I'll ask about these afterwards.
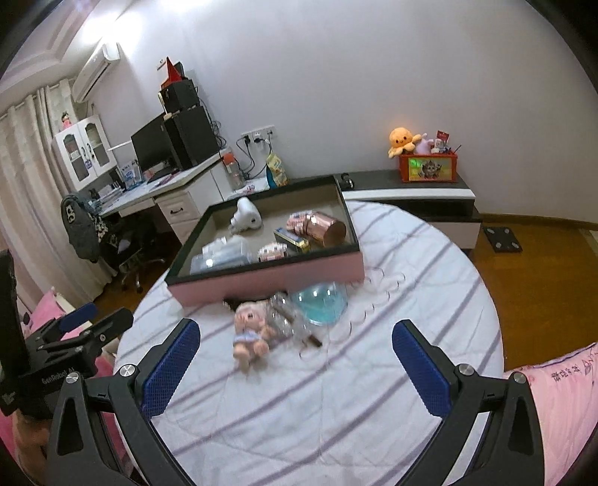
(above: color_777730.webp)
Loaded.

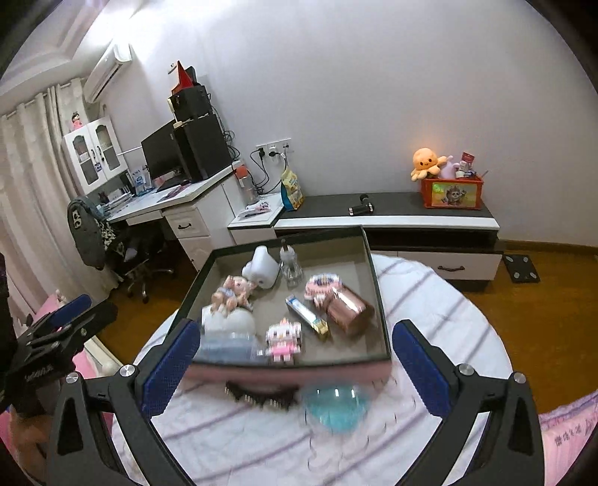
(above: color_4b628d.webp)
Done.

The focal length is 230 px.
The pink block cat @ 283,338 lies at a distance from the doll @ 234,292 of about 11.9 cm.
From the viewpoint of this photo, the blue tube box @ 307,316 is 28.6 cm away.
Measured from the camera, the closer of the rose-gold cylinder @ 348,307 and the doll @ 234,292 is the rose-gold cylinder.
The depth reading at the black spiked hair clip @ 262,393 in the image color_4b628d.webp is 23.0 cm.
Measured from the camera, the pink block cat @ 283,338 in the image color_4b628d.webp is 26.0 cm away.
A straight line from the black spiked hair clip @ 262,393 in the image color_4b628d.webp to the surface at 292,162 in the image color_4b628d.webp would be 133.5 cm long.
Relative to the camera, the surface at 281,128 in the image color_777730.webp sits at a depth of 129.2 cm.
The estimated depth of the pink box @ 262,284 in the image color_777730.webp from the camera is 29.5 cm.
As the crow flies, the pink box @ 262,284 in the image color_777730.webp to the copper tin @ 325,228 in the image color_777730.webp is 11.5 cm.
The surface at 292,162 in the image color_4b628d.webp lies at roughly 134.3 cm from the camera.
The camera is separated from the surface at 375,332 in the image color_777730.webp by 22.4 cm.
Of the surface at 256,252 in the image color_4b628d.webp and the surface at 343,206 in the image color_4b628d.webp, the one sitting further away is the surface at 343,206 in the image color_4b628d.webp.
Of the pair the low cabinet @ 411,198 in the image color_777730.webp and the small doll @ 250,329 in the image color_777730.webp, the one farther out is the low cabinet.
